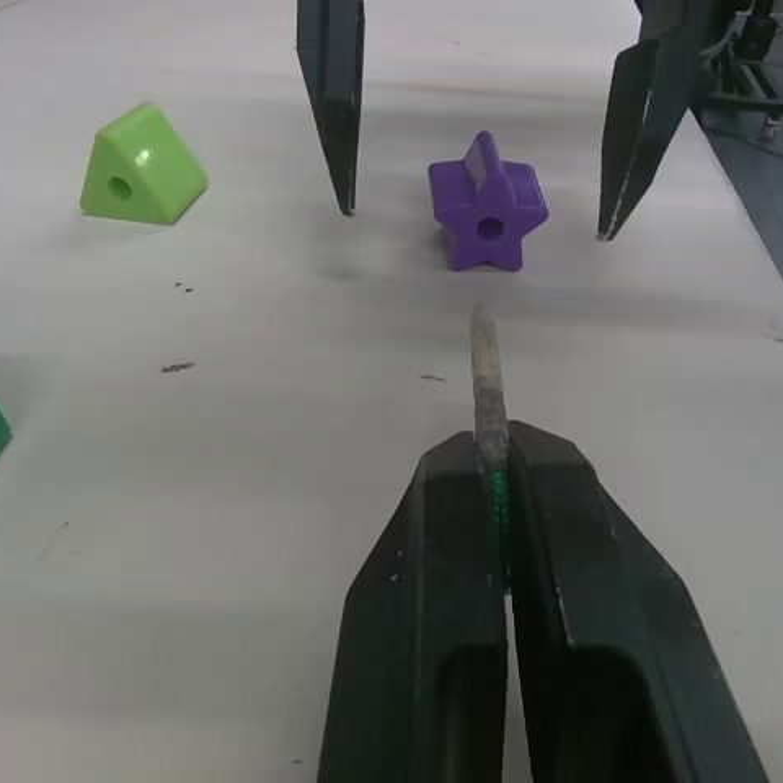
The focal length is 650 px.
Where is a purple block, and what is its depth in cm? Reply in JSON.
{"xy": [486, 203], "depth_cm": 17.8}
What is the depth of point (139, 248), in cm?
19.8
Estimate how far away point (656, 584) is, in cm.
6.7
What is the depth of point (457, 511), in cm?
7.4
